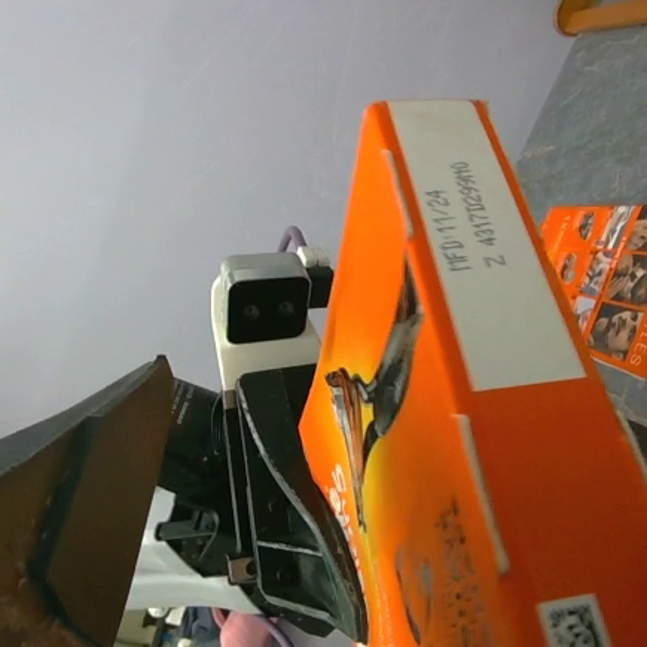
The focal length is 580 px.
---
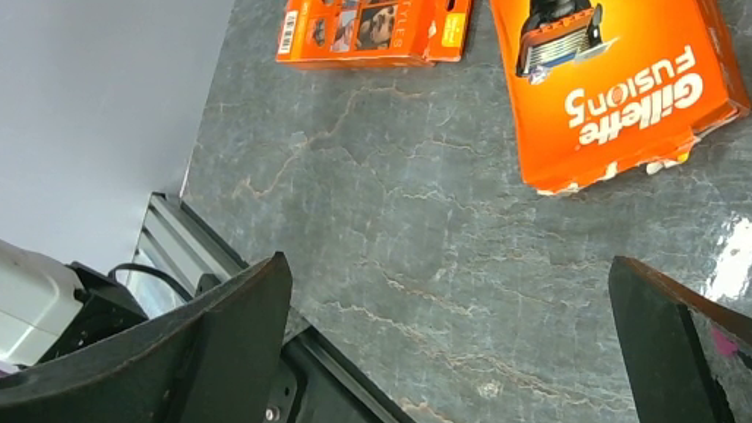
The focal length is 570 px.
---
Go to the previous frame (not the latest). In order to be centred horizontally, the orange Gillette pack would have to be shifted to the left.
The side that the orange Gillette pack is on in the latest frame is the right.
